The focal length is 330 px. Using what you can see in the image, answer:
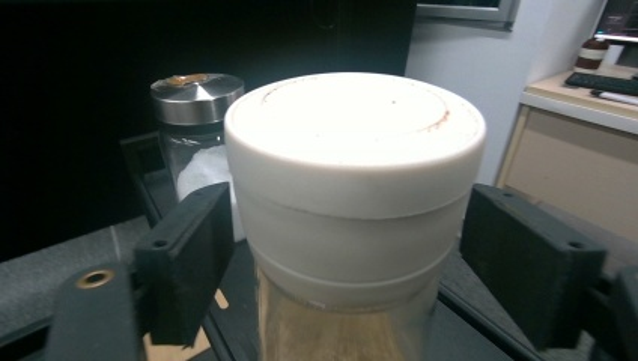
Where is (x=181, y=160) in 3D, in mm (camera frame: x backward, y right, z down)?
(-311, -130, -19)

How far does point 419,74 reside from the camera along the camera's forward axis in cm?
141.5

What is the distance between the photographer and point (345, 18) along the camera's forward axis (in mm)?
1165

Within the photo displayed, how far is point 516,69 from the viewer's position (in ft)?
3.664

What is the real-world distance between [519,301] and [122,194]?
4.086 feet

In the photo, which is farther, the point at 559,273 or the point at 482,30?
the point at 482,30

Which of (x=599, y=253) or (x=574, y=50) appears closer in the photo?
(x=599, y=253)

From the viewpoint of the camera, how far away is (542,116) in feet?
3.731

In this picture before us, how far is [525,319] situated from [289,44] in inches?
47.10

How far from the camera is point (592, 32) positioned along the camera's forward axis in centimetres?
121.3

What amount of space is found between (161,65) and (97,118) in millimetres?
242

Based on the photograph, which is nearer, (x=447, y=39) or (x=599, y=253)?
(x=599, y=253)

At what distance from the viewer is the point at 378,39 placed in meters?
1.267

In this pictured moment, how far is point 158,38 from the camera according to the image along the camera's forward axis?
934 mm

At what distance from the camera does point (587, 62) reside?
1.147m

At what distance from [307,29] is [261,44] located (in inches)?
7.28

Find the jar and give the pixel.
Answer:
(354,226)

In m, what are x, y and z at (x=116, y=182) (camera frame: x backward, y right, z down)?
(-1.071, -0.664, 0.009)
